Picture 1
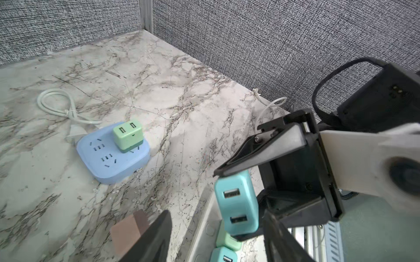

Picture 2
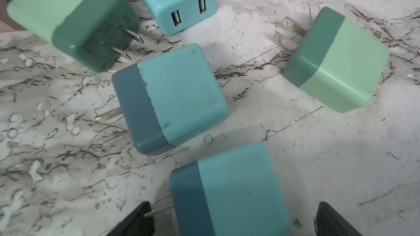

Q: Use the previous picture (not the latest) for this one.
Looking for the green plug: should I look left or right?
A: left
